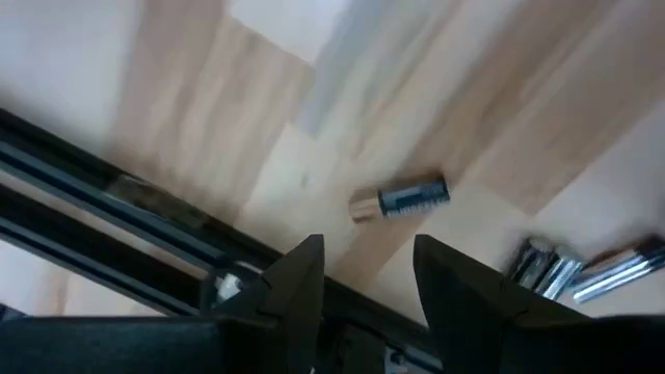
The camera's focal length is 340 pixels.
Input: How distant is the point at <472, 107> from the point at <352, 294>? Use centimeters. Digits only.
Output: 12.9
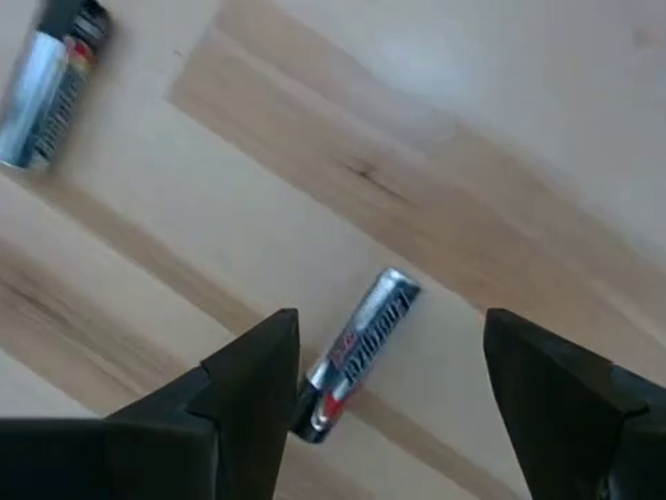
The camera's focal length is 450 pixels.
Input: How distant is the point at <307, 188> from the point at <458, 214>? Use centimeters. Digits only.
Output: 4.3
